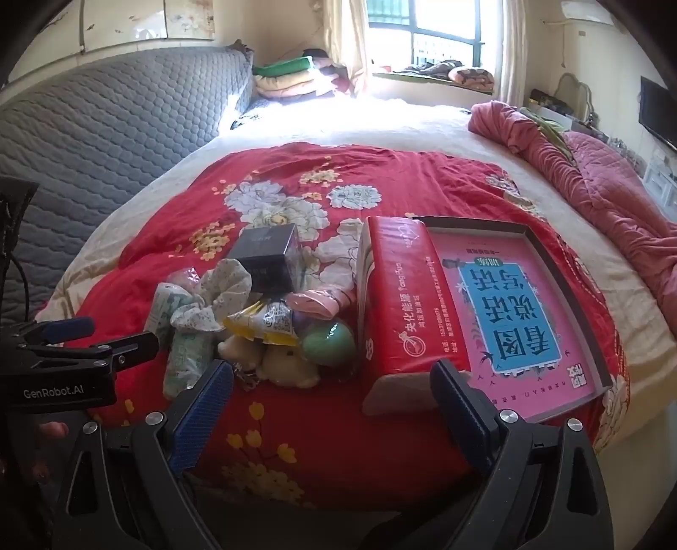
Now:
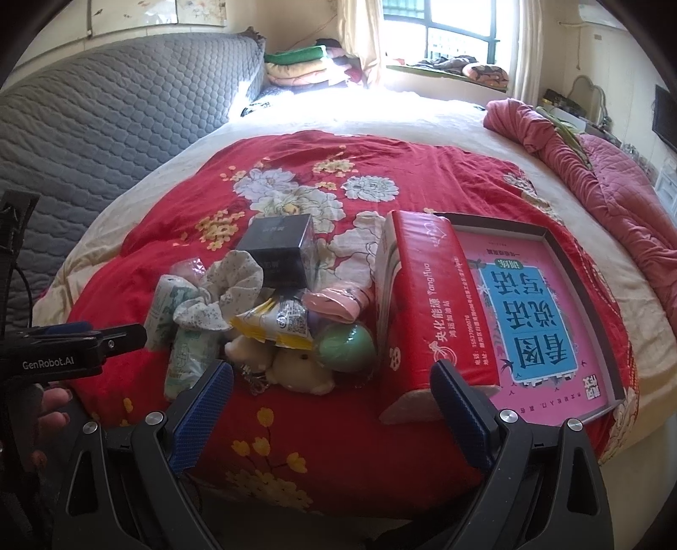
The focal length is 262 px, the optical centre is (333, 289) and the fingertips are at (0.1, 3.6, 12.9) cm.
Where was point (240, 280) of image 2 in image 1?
[231, 286]
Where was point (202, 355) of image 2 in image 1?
[198, 354]
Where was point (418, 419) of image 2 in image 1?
[400, 409]
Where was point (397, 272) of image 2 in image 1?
[370, 272]
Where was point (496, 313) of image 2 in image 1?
[475, 309]
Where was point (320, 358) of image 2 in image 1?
[304, 353]
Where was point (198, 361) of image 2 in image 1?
[194, 360]
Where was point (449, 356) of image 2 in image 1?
[418, 345]
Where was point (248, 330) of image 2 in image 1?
[238, 329]
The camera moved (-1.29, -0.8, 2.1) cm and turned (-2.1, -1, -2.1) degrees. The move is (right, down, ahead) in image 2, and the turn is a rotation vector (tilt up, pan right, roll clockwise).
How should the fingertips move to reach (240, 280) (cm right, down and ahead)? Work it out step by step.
Match in image 1: (231, 286)
Lens distortion: small
With the camera's turn undone = (231, 286) rotated by (2.1, 1, 2.1) degrees = (236, 273)
Parallax in y = 273 - 280 = -7 px, too small to triangulate
Depth: about 24.1 cm
Right of the camera: about -8.9 cm
Down from the camera: about -0.9 cm
From the fingertips = (right, down, depth) - fingertips = (-8.9, -0.9, 24.1) - (0.1, 3.6, 12.9) = (-9.0, -4.5, 11.2) cm
Would the fingertips close on that exact spot? no
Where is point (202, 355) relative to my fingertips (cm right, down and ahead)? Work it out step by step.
Match in image 1: (198, 354)
Lens distortion: noticeable, but triangulation still works here
With the camera's turn undone = (198, 354) rotated by (2.1, 1, 2.1) degrees = (203, 339)
Parallax in y = 339 - 355 = -16 px
Pixels from centre = 339 - 289 = 50 px
Depth = (focal length * move down - pixels from centre * move ahead) / parallax = (262 * (-0.8) - 50 * 2.1) / (-16) = (-209.6 - 105) / (-16) = -314.6 / (-16) = 19.7 cm
Right of the camera: about -11.1 cm
Down from the camera: about 5.5 cm
From the fingertips = (right, down, depth) - fingertips = (-11.1, 5.5, 19.7) - (0.1, 3.6, 12.9) = (-11.2, 1.9, 6.8) cm
Would the fingertips close on that exact spot? no
